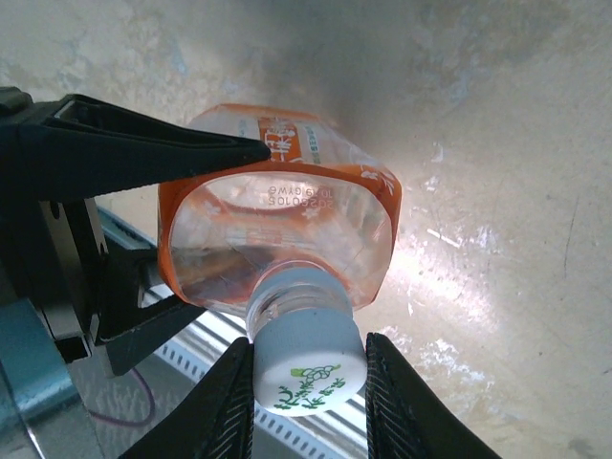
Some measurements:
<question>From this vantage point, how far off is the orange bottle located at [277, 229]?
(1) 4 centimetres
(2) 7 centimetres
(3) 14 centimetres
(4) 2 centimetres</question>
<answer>(3) 14 centimetres</answer>
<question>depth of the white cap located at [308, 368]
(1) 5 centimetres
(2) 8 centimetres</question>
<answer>(2) 8 centimetres</answer>
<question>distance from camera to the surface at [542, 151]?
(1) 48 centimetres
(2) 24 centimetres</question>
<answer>(2) 24 centimetres</answer>
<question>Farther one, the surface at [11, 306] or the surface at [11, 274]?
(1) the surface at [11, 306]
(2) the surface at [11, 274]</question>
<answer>(2) the surface at [11, 274]</answer>
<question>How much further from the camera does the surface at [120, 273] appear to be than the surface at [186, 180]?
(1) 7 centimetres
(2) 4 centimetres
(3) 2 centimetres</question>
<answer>(2) 4 centimetres</answer>
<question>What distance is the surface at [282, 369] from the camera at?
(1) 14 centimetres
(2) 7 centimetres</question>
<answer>(2) 7 centimetres</answer>
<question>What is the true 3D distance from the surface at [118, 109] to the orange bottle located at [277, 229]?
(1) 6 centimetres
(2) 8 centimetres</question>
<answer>(2) 8 centimetres</answer>
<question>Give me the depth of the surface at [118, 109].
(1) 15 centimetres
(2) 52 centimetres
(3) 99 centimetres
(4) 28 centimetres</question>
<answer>(1) 15 centimetres</answer>
